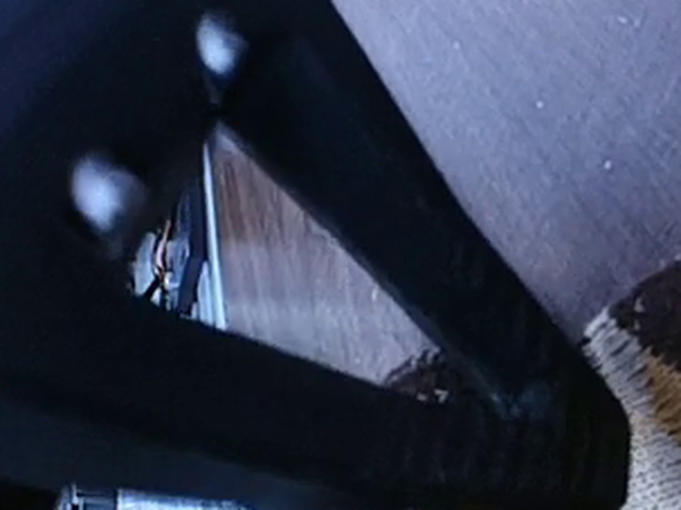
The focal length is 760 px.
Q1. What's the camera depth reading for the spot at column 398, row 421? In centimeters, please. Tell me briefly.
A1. 6.8 centimetres from the camera.

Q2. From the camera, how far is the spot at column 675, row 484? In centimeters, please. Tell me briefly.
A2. 7.3 centimetres from the camera.

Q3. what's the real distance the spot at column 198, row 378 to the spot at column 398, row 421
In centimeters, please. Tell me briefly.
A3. Around 2.0 centimetres.

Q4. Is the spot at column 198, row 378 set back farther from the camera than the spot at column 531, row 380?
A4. No.

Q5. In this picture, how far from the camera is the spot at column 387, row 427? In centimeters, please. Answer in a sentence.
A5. It's 6.7 centimetres away.

